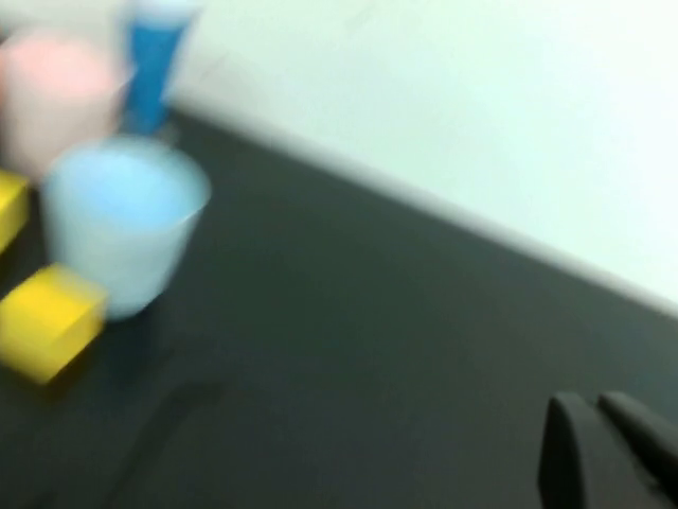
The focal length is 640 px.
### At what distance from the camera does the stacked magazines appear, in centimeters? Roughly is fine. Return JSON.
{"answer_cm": null}

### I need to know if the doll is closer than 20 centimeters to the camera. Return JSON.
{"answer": null}

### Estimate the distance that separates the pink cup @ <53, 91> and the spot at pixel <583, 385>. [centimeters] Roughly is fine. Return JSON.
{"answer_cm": 44}

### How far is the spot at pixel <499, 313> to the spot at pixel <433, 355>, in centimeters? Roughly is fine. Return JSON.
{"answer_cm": 10}

